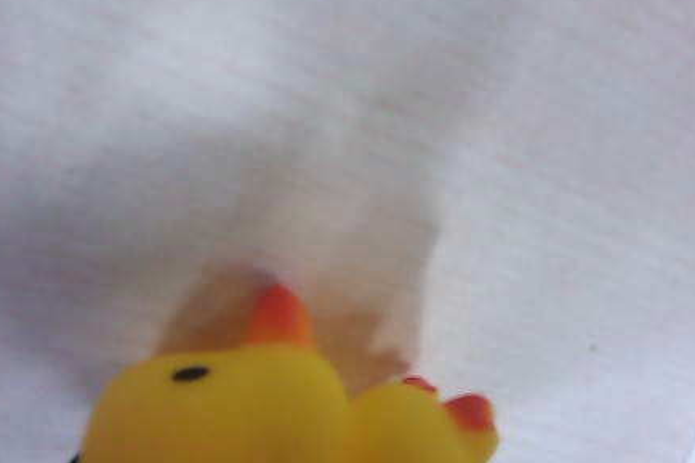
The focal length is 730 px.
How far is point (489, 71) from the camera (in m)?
0.083
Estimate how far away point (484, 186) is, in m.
0.093
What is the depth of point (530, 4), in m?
0.079
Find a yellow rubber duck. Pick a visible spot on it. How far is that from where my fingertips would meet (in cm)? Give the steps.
Where the fingertips would meet: pixel (283, 423), depth ≈ 9.6 cm
Yellow rubber duck: pixel (249, 434), depth ≈ 7.6 cm
Ahead = object depth − fingertip depth = 7.6 − 9.6 = -2.0 cm
Right of the fingertips ≈ -0.2 cm
Down from the fingertips ≈ -0.7 cm
Straight-line distance = √(ahead² + right² + down²) = √((-2.0)² + (-0.2)² + (-0.7)²) = 2.1 cm
